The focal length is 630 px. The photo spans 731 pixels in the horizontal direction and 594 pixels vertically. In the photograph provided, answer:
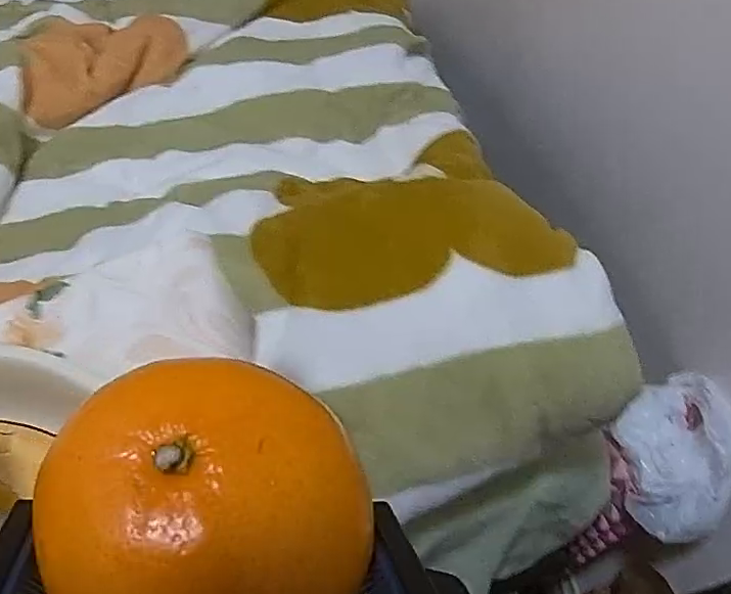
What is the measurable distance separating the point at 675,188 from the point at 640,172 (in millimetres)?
57

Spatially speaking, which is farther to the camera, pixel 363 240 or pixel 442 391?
pixel 363 240

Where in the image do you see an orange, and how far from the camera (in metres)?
(202, 519), 0.080 metres

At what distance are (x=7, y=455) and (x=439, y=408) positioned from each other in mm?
250

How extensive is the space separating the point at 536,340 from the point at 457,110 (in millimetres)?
362

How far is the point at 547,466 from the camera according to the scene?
0.471 metres

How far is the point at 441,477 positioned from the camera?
38.4 centimetres

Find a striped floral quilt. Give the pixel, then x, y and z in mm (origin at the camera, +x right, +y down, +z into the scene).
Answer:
[95, 151], at (-279, -161, 613)

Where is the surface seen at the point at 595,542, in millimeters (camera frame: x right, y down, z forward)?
(274, 261, 640)

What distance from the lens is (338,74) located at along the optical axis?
0.679 meters

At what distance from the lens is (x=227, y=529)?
80 millimetres

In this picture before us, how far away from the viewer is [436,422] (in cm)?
37.5

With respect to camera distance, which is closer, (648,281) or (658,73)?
(658,73)

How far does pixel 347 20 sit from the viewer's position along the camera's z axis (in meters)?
0.769

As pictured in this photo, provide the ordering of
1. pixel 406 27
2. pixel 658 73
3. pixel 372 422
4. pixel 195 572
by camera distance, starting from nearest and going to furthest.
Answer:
pixel 195 572 < pixel 372 422 < pixel 658 73 < pixel 406 27

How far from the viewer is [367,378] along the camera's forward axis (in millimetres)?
377

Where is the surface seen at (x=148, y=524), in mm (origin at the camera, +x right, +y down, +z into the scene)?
(-29, 31, 78)

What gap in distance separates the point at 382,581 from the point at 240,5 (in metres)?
0.828

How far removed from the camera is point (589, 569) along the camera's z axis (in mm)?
717
